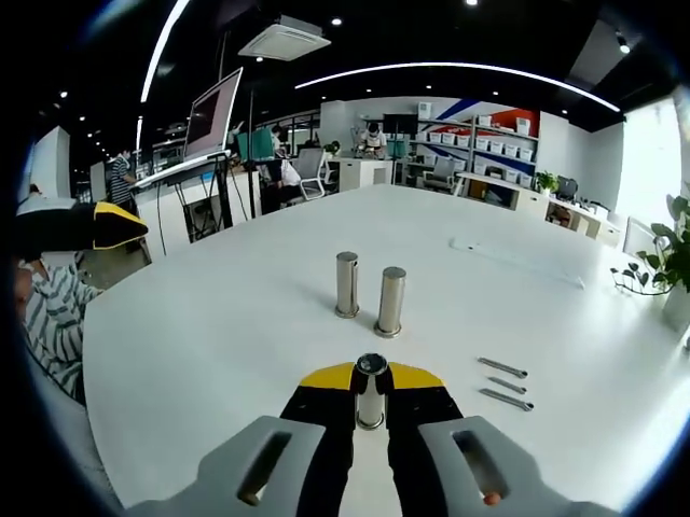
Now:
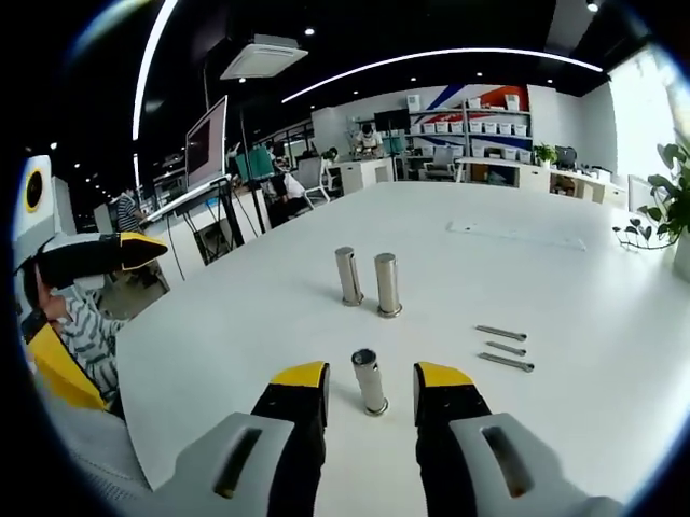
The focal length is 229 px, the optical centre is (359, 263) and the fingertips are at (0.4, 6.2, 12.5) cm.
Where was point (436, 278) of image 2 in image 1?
[438, 298]
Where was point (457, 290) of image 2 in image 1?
[460, 314]
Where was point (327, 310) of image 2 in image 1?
[319, 319]
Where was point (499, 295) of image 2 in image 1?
[501, 326]
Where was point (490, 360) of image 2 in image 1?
[491, 396]
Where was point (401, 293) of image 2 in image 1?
[401, 310]
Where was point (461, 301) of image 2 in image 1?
[464, 327]
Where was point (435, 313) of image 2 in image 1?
[436, 339]
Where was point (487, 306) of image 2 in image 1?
[490, 336]
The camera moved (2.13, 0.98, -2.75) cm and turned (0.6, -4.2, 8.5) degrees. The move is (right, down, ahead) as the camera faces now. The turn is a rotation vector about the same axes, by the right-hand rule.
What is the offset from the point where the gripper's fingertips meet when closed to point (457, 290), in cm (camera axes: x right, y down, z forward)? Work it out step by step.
Match in image 1: (460, 314)
Lens distortion: too large to triangulate
Estimated depth ≈ 25.2 cm
Right of the camera ≈ 11.7 cm
Down from the camera ≈ 3.2 cm
Offset = (right, down, depth) - fingertips = (11.7, 3.2, 25.2) - (0.4, 6.2, 12.5) = (11.3, -3.0, 12.7) cm
Between the fingers? no
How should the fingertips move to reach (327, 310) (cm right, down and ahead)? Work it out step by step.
Match in image 1: (319, 319)
Lens distortion: small
With the camera's turn undone = (319, 319) rotated by (-0.6, 4.2, -8.5) degrees = (345, 325)
Parallax in x = 345 - 327 = 18 px
Pixels from centre = 345 - 359 = -14 px
Depth = (focal length · move right - pixels from centre · move ahead) / parallax = (229 · 2.13 - (-14) · (-2.75)) / 18 = (487.77 - 38.5) / 18 = 449.27 / 18 = 25.0 cm
Right of the camera ≈ -3.6 cm
Down from the camera ≈ 5.3 cm
Offset = (right, down, depth) - fingertips = (-3.6, 5.3, 25.0) - (0.4, 6.2, 12.5) = (-4.0, -0.9, 12.5) cm
Between the fingers? no
